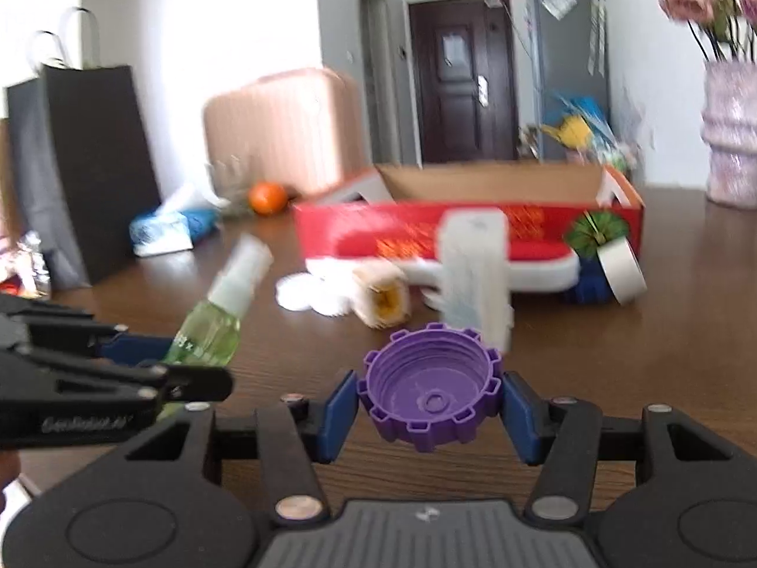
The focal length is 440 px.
Query: gripper aperture needed for the purple toothed cap? Use a full sentence.
Result: The real width of the purple toothed cap is roughly 1.7 in.
Query: In this picture, how far from the camera is the flower vase at (738, 90)? Use a full sentence.
Result: The image puts the flower vase at (738, 90) at a depth of 19.6 in.
Query: Out of the purple toothed cap and the tape roll at (618, 259), which one is the farther away? Use a full sentence.
Result: Between the tape roll at (618, 259) and the purple toothed cap, the one that lies farther from the camera is the tape roll.
